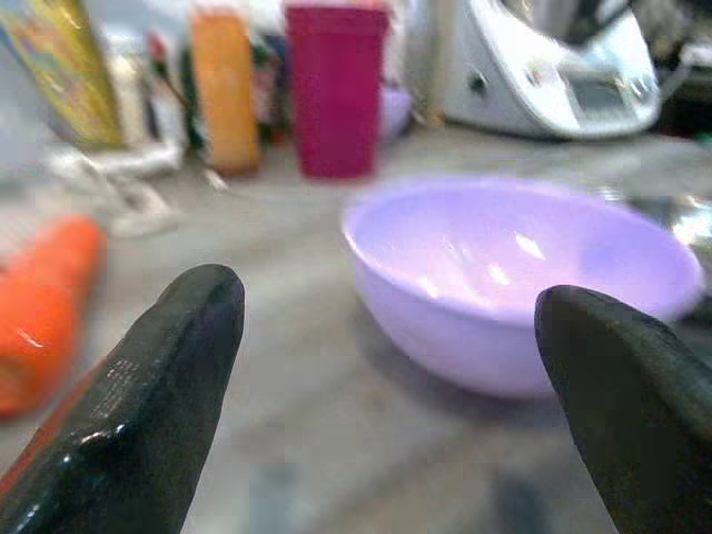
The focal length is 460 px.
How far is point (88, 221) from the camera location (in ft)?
0.939

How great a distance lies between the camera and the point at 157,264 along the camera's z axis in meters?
0.293

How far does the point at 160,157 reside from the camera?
0.466 m

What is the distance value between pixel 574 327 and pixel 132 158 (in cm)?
49.3

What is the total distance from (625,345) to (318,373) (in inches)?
5.83

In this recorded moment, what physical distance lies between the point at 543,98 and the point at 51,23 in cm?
57.1

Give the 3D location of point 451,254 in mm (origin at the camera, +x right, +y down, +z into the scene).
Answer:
(52, -7, 257)

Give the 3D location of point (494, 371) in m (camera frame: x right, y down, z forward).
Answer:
(0.048, 0.037, 0.158)

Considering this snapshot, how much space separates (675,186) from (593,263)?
1.058 ft

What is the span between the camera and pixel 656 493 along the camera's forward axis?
6.4 cm

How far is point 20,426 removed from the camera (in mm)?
171

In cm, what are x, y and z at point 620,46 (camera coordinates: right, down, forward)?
(38.6, -32.7, 65.8)

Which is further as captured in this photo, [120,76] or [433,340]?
[120,76]

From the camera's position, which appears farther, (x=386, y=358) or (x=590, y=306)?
(x=386, y=358)

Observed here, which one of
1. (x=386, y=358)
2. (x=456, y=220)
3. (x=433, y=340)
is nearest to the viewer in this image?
(x=433, y=340)

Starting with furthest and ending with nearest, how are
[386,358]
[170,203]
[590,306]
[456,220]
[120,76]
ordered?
1. [120,76]
2. [170,203]
3. [456,220]
4. [386,358]
5. [590,306]

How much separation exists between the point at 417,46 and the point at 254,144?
415mm

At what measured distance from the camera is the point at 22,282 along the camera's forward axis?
7.61 inches

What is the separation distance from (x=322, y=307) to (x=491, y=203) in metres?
0.113

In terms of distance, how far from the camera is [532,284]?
0.787ft

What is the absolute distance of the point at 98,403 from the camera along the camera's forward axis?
2.25 inches

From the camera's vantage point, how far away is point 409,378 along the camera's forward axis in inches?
7.84

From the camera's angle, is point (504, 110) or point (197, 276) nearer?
point (197, 276)
